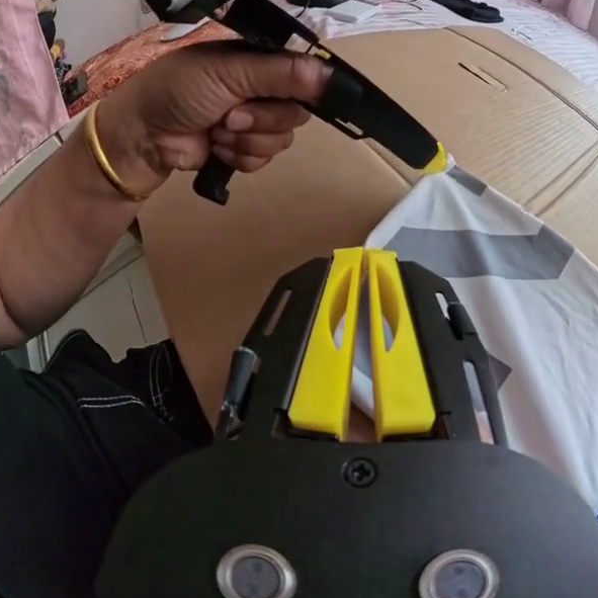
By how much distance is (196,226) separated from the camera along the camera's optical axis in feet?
1.147

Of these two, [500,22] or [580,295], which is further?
[500,22]

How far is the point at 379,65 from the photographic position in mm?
457

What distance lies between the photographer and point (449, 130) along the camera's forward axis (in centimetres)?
36.9

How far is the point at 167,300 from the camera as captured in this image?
1.050 ft

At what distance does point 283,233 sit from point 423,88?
1.402 ft

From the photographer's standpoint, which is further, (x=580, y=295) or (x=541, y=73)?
(x=541, y=73)

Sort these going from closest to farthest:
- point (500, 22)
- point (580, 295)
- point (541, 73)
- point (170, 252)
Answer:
1. point (580, 295)
2. point (170, 252)
3. point (541, 73)
4. point (500, 22)

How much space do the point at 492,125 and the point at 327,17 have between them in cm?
64.6

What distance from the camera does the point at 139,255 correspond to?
1.366 meters

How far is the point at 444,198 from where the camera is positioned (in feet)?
0.924

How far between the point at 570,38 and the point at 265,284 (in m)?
2.281

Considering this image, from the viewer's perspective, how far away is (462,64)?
0.460 m

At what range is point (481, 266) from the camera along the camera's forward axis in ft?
0.810

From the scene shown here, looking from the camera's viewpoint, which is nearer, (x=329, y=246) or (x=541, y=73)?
(x=329, y=246)

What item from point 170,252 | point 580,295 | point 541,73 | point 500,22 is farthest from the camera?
point 500,22

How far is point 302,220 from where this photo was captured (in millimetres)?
333

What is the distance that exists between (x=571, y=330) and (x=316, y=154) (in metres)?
0.396

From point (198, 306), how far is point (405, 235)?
238 millimetres

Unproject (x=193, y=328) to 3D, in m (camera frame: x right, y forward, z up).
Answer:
(-0.114, 0.304, -0.033)

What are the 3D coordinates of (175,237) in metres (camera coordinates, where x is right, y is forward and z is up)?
(-0.161, 0.348, 0.073)

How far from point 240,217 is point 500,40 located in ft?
3.602

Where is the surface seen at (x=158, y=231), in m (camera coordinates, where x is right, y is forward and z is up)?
(-0.191, 0.356, 0.083)
